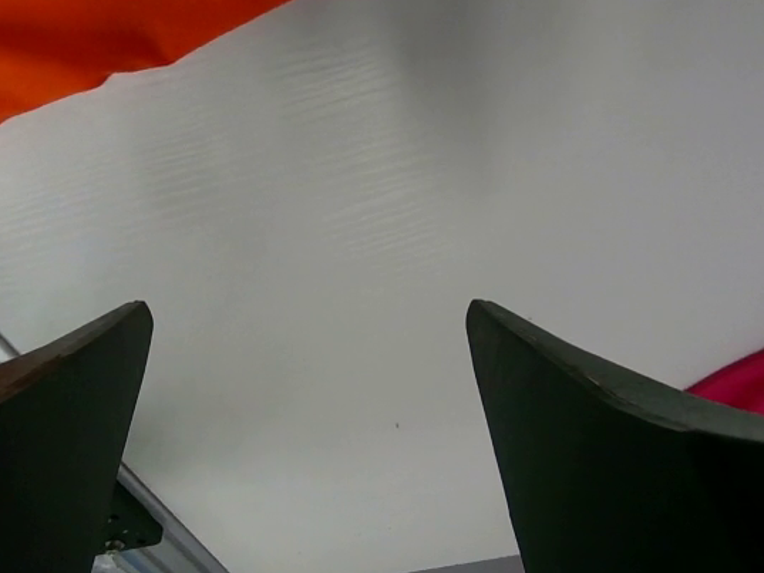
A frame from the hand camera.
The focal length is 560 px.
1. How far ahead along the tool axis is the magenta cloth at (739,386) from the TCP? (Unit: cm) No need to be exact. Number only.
6
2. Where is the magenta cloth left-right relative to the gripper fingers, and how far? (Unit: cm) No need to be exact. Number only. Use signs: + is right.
25
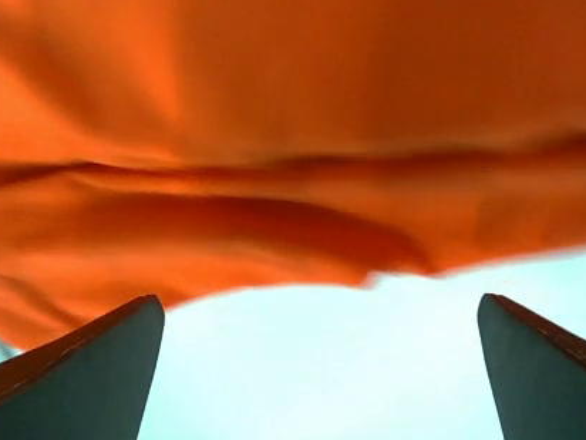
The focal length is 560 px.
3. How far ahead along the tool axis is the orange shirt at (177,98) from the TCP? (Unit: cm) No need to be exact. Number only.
2
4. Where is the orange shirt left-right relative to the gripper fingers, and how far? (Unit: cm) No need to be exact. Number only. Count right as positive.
-3
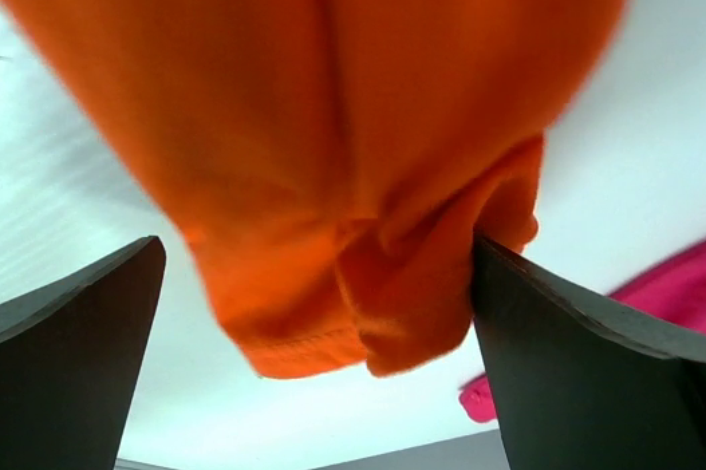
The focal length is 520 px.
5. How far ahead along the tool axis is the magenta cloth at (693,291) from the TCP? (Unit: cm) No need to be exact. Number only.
2
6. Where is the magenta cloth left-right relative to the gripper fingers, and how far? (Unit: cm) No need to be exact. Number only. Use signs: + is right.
15
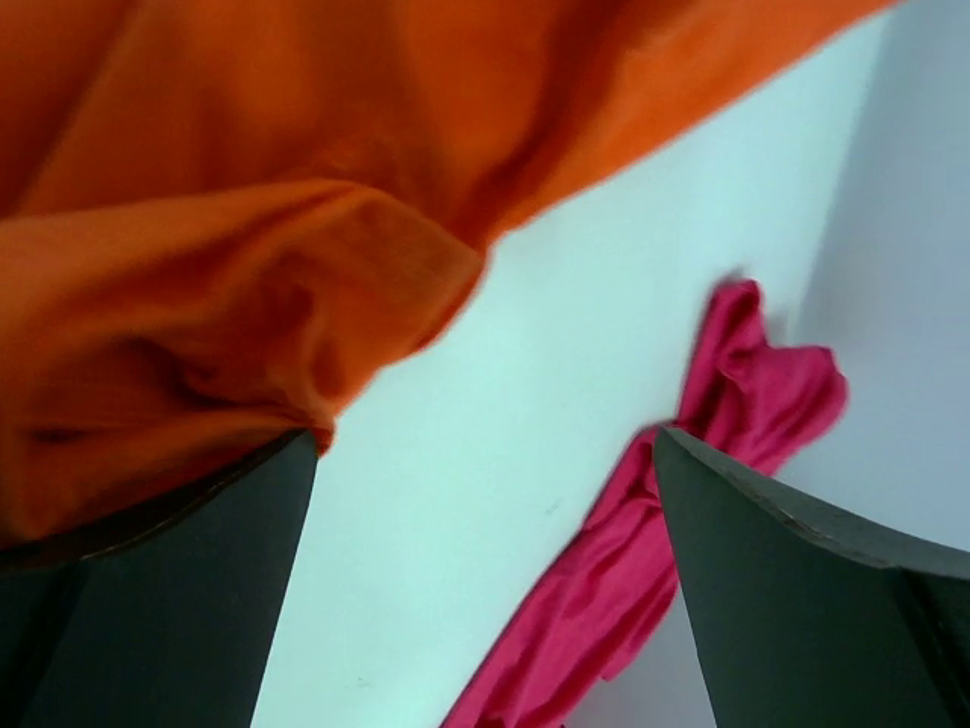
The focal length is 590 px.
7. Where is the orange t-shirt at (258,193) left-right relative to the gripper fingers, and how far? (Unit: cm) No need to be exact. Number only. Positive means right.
-5
